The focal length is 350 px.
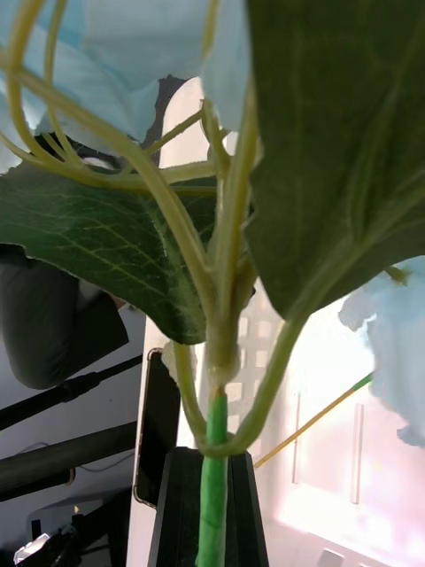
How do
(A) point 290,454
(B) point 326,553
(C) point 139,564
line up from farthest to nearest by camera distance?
(C) point 139,564 > (A) point 290,454 > (B) point 326,553

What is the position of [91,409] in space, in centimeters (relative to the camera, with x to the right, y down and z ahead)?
(-50.4, 53.6, 146.6)

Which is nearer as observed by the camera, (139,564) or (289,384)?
(289,384)

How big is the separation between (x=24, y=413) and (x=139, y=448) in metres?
0.483

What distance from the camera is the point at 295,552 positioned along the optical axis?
0.842 feet

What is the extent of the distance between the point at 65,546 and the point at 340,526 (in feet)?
1.515

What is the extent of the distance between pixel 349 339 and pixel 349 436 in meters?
0.077

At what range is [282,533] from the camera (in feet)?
0.903

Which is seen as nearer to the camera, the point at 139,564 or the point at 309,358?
the point at 309,358

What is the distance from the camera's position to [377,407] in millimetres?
267

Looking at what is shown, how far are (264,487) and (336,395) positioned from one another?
106 millimetres

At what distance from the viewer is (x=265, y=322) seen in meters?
0.320

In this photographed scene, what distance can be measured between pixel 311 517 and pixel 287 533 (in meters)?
0.023

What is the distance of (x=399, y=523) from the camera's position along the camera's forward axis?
248mm

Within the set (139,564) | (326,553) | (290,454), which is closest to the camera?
(326,553)

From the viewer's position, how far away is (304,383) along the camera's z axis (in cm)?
30.7

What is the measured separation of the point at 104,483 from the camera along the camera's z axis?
1.493 meters

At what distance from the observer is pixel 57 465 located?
49.7cm

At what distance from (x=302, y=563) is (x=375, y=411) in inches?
4.78

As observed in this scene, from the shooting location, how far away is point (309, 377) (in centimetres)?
30.5

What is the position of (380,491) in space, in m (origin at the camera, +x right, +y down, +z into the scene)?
(0.127, 0.156, 0.257)

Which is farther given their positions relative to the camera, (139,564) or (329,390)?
(139,564)

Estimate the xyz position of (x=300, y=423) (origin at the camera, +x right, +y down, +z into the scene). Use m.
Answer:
(0.078, 0.121, 0.298)
